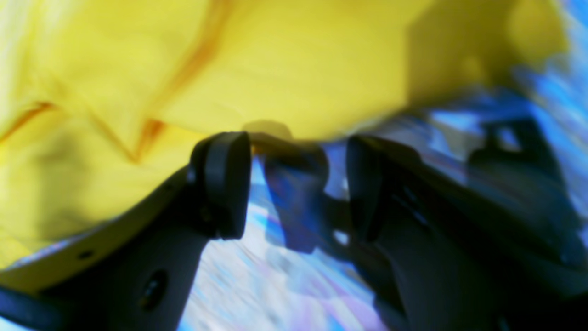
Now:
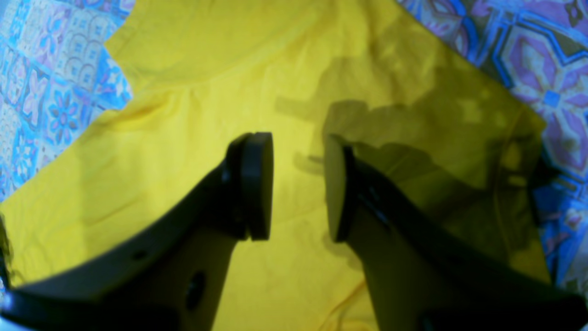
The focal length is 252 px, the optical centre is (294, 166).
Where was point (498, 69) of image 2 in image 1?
out of view
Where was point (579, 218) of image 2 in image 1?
out of view
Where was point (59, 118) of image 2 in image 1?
out of view
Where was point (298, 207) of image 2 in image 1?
[235, 24]
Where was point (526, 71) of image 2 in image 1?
out of view
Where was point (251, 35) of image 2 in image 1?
out of view
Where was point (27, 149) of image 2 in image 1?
out of view
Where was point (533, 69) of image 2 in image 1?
out of view
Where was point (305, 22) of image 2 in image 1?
out of view
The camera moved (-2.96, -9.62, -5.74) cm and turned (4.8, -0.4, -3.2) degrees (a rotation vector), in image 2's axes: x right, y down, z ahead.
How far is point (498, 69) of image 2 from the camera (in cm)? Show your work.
In image 1: out of view, so can't triangulate
Depth ≈ 14.9 cm
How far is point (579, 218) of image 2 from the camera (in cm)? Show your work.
In image 1: out of view, so can't triangulate
Depth ≈ 13.6 cm
